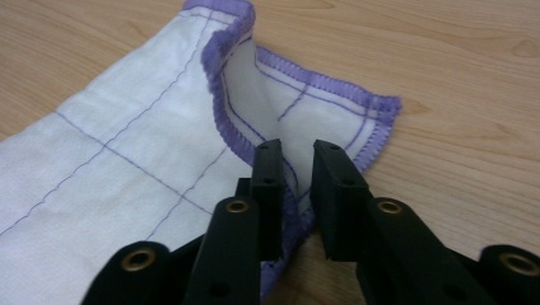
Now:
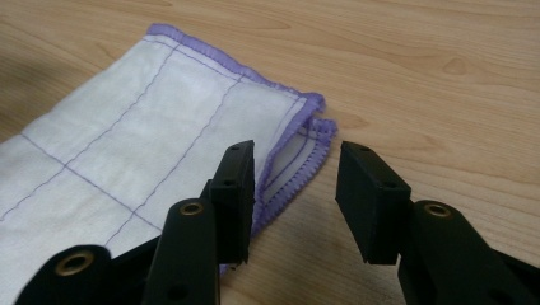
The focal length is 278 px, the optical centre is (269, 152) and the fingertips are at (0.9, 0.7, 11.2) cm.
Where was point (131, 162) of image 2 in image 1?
[176, 142]
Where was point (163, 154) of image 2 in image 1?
[210, 135]
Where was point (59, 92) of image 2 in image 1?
[90, 70]
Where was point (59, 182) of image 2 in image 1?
[99, 162]
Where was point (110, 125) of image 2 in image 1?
[149, 103]
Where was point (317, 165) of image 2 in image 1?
[380, 147]
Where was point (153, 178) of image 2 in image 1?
[202, 160]
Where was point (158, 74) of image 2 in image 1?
[196, 49]
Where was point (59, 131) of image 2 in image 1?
[95, 109]
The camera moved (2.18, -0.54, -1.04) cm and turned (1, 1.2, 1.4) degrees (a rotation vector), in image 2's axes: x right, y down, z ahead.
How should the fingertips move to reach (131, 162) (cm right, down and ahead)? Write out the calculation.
Match in image 1: (176, 142)
Lens distortion: small
With the camera's turn undone = (176, 142) rotated by (-1, -1.2, -1.4) degrees = (169, 149)
Shift in x = 169 - 131 = 38 px
Pixels from centre = 169 - 269 = -100 px
Depth = (focal length * move right - pixels from centre * move ahead) / shift = (278 * 2.18 - (-100) * (-1.04)) / 38 = (606.04 - 104) / 38 = 502.04 / 38 = 13.2 cm
Right of the camera = (x - centre x) * depth / focal length = (131 - 269) * 13.2 / 278 = -6.6 cm
Down from the camera = (y - centre y) * depth / focal length = (162 - 152) * 13.2 / 278 = 0.5 cm
From the fingertips = (right, down, depth) - fingertips = (-6.6, 0.5, 13.2) - (0.9, 0.7, 11.2) = (-7.5, -0.2, 2.0) cm
Is that point where the fingertips would close? no
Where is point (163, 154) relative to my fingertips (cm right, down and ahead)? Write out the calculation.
Match in image 1: (210, 135)
Lens distortion: small
With the camera's turn undone = (210, 135) rotated by (-1, -1.2, -1.4) degrees = (204, 141)
Shift in x = 204 - 163 = 41 px
Pixels from centre = 204 - 269 = -65 px
Depth = (focal length * move right - pixels from centre * move ahead) / shift = (278 * 2.18 - (-65) * (-1.04)) / 41 = (606.04 - 67.6) / 41 = 538.44 / 41 = 13.1 cm
Right of the camera = (x - centre x) * depth / focal length = (163 - 269) * 13.1 / 278 = -5.0 cm
Down from the camera = (y - centre y) * depth / focal length = (154 - 152) * 13.1 / 278 = 0.1 cm
From the fingertips = (right, down, depth) - fingertips = (-5.0, 0.1, 13.1) - (0.9, 0.7, 11.2) = (-5.9, -0.6, 1.9) cm
Is that point where the fingertips would close? no
